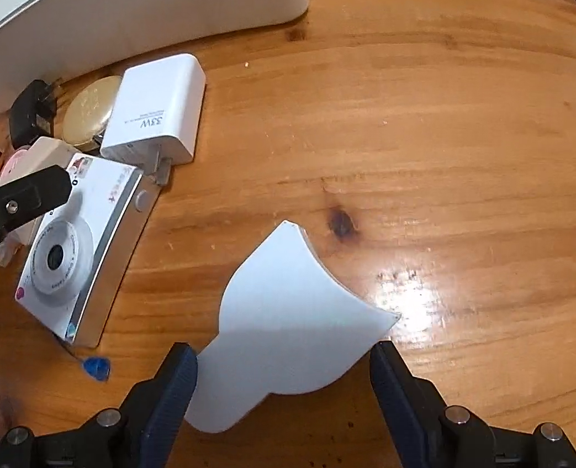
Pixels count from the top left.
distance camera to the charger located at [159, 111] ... 0.149 m
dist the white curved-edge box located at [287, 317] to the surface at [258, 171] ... 0.073 m
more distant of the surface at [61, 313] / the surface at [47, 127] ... the surface at [47, 127]
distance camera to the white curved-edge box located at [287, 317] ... 0.120 m
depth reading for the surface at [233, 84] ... 0.180 m
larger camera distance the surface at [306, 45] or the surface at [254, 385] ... the surface at [306, 45]
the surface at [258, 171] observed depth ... 0.160 m
